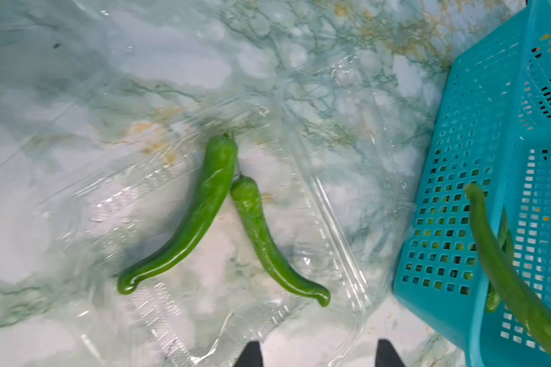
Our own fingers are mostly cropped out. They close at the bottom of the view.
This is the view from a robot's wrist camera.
Along the approach axis only, how far from the fingertips to the teal basket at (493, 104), in millimetres? Number only.
239

What direction, left or right, puts the gripper in line with the teal basket?
right

